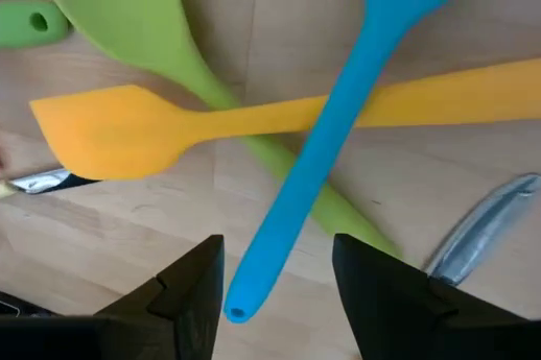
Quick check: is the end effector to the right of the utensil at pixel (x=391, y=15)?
no
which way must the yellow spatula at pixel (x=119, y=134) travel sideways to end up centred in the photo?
right
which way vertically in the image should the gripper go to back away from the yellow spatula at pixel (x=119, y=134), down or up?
down
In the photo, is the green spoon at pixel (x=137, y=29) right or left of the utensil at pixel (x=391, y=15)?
left
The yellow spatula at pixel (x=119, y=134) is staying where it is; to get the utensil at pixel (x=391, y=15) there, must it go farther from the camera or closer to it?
farther
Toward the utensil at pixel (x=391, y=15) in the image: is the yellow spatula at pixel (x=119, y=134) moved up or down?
up
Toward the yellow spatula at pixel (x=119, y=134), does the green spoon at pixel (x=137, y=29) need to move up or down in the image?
down
